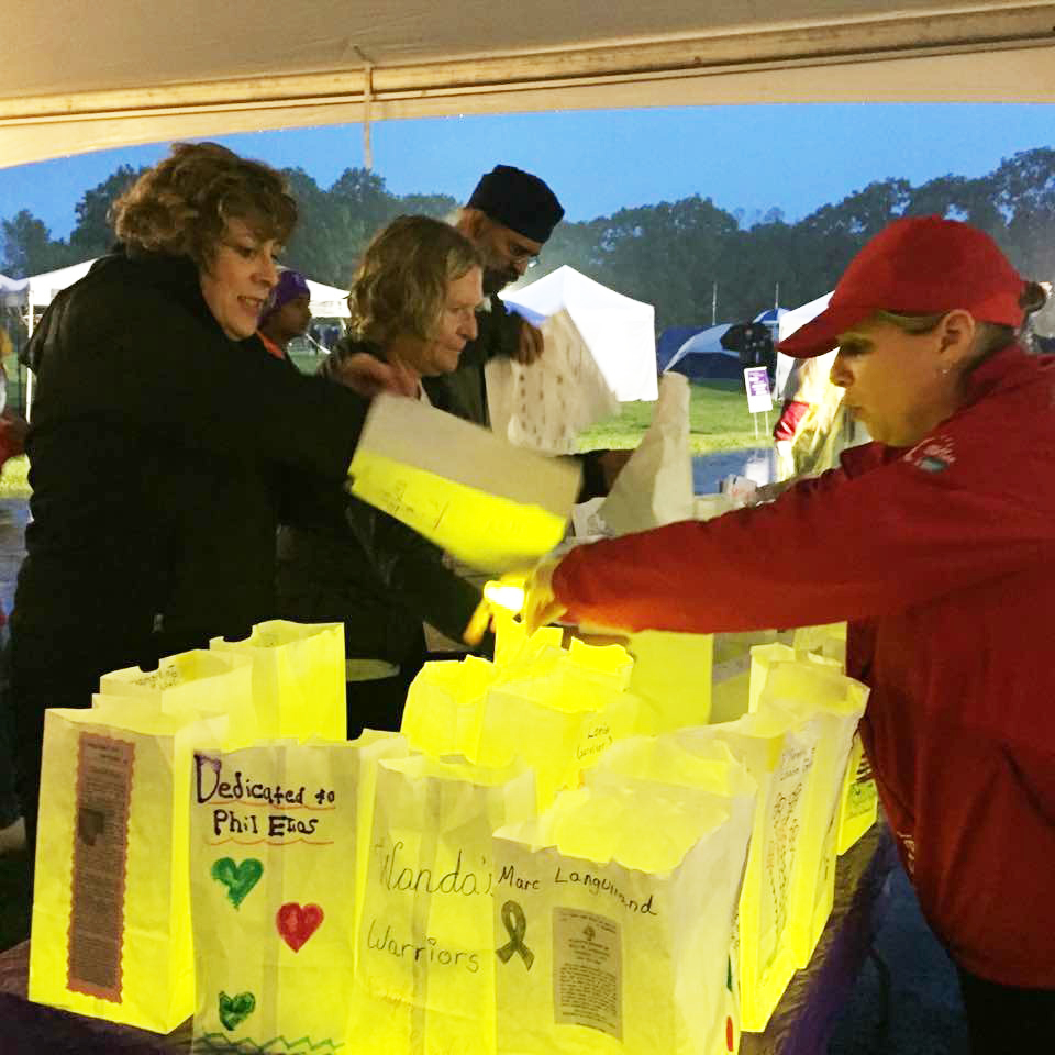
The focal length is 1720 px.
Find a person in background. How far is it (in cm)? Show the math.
Position in the image: (164, 440)
Edge pixels: (32, 841), (241, 159)
Span in the image = √((241 - 32)² + (841 - 159)²) = 713 px
Actual span ≈ 102.1 cm
Distance from the camera = focal length × actual span / span in the image = 1720 × 102.1 / 713 = 246.3 cm
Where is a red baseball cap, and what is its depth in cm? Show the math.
Position in the image: (918, 280)
Edge pixels: (781, 342), (1006, 258)
Span in the image = √((1006 - 781)² + (342 - 258)²) = 240 px
Actual span ≈ 29.5 cm
Distance from the camera = focal length × actual span / span in the image = 1720 × 29.5 / 240 = 211.4 cm
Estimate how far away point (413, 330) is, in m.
2.819
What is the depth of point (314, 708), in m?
2.261
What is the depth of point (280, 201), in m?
2.536
